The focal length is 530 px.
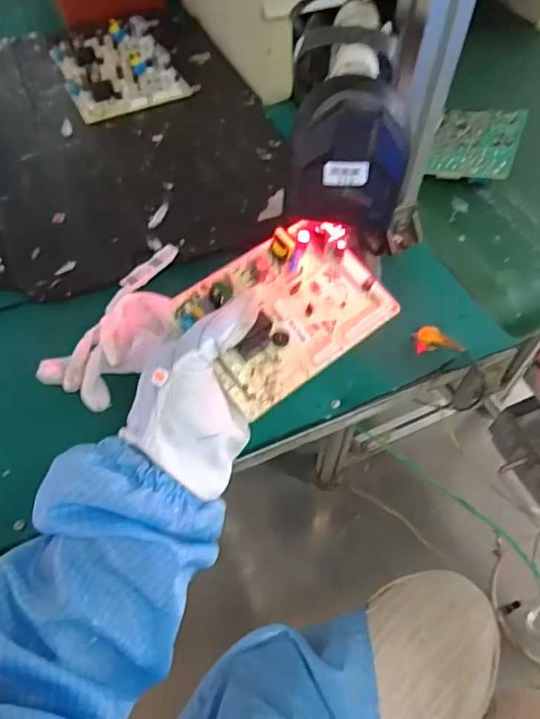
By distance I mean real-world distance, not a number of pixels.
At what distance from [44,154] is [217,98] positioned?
0.225 metres

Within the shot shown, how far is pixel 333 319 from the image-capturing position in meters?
0.374

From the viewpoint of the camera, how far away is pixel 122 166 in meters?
0.594

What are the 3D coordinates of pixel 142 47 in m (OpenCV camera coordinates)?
(-0.179, -0.439, 0.741)

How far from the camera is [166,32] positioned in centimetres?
76.4

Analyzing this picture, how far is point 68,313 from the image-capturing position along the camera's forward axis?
0.470 metres

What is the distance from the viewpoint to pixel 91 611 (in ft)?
0.942

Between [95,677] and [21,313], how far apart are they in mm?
294

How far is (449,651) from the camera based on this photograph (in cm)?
54.0

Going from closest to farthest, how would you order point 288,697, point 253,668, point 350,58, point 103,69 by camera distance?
1. point 350,58
2. point 288,697
3. point 253,668
4. point 103,69

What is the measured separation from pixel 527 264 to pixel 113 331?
15.55 inches

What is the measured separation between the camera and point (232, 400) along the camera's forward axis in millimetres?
342

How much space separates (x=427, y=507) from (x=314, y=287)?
2.936 ft

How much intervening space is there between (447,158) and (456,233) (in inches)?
4.21

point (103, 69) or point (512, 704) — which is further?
point (103, 69)

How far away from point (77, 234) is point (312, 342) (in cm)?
29.2

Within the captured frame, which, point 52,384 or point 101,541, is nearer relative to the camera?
point 101,541

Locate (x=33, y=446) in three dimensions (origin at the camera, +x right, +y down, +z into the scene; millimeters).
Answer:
(-181, 67, 404)

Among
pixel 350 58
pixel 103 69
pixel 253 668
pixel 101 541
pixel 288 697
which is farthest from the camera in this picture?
pixel 103 69

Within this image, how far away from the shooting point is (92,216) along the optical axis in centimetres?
53.6

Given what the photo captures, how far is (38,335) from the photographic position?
44.6cm

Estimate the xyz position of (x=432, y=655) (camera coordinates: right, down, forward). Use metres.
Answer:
(0.164, 0.299, 0.533)

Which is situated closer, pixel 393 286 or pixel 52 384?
pixel 52 384
